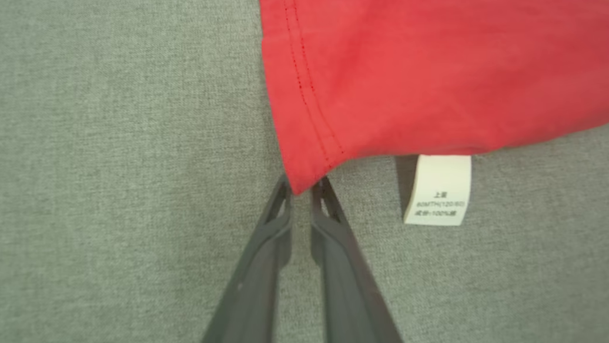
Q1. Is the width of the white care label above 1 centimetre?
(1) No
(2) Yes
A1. 2

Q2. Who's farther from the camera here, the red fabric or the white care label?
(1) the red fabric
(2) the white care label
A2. 1

